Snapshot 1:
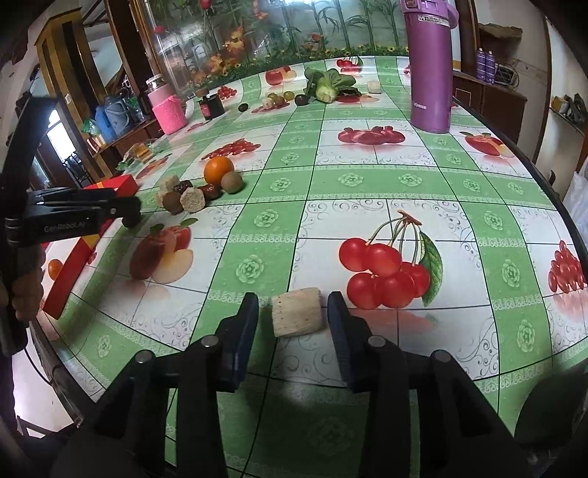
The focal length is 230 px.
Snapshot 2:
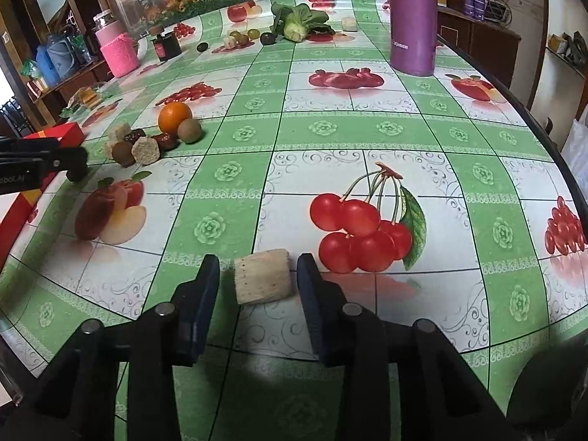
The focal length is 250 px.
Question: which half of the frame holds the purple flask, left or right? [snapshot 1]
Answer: right

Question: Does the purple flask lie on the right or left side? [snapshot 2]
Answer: right

